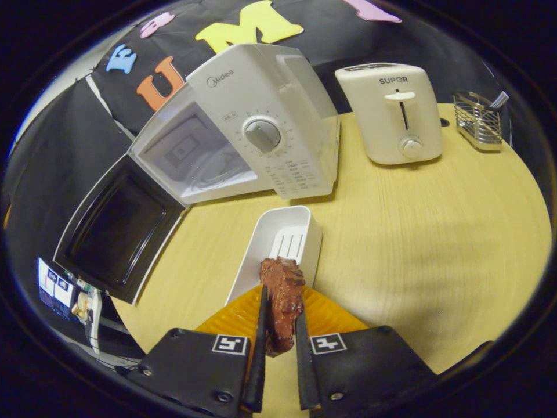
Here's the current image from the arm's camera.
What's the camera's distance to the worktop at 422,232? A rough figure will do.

Depth: 16 cm.

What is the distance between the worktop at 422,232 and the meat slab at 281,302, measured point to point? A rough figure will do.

About 18 cm apart.

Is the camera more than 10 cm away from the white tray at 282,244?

yes

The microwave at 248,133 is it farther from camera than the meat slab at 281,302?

yes

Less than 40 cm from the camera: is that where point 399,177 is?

yes

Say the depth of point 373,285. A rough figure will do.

About 16 cm.

